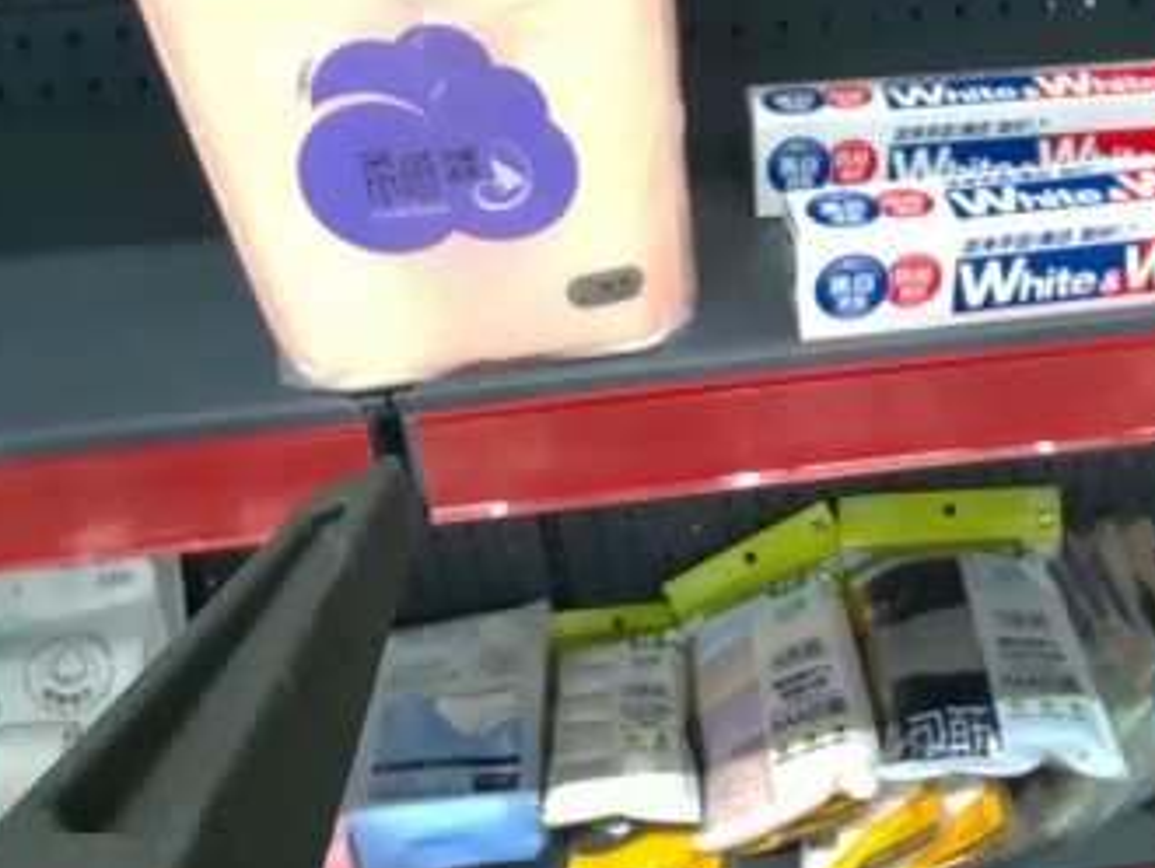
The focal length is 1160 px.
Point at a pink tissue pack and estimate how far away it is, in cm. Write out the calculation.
Location: (414, 50)
Endpoints: (199, 151), (681, 118)
Span in the image = √((681 − 199)² + (151 − 118)²) = 483 px
True span ≈ 15.0 cm
Distance = focal length × true span ÷ span in the image = 1160 × 15.0 ÷ 483 = 36.0 cm
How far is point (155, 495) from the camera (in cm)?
41.1
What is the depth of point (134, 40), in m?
0.583
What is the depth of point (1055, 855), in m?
0.705
